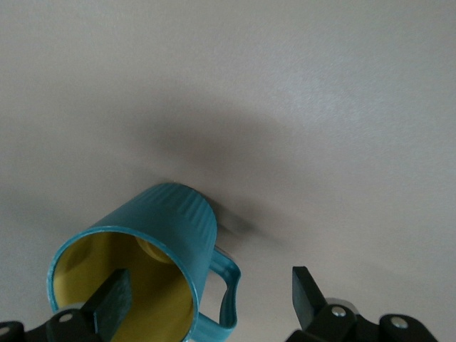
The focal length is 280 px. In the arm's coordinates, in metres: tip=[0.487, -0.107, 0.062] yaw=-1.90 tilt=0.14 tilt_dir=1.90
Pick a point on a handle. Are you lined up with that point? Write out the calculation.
Handle: at (209, 330)
Where the gripper would land: (225, 225)
Error right in the picture ~ -0.003 m
Error up in the picture ~ -0.043 m
Picture right, in the arm's axes = (cos(yaw), sin(yaw)) = (cos(-1.90), sin(-1.90)) = (-0.323, -0.946)
Picture up, in the arm's axes = (-sin(yaw), cos(yaw)) = (0.946, -0.323)
Move = error right * picture right + error up * picture up = -0.003 * (-0.323, -0.946) + (-0.043) * (0.946, -0.323) = (-0.040, 0.017) m
New position = tip + move = (0.487, -0.107) + (-0.040, 0.017) = (0.447, -0.090) m
Length of the move = sqrt((-0.040)**2 + 0.017**2) = 0.043 m
Lined up (within 0.02 m)? 0.043 >= 0.02, so no
